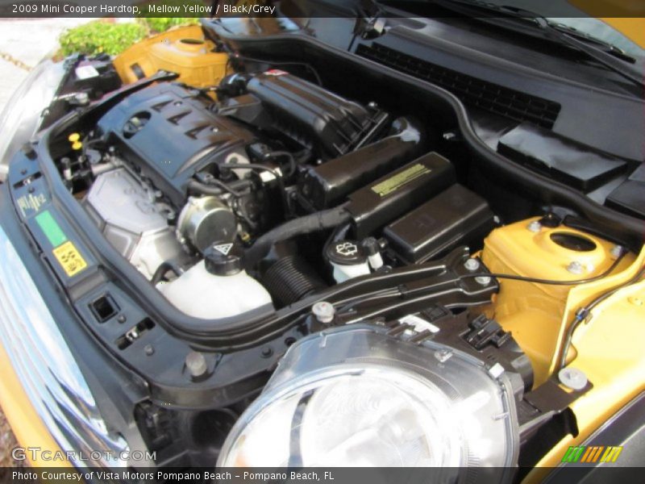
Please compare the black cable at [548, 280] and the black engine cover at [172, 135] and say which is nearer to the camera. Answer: the black cable
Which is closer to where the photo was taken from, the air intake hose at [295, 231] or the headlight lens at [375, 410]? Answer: the headlight lens
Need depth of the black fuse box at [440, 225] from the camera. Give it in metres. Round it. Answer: 1.3m
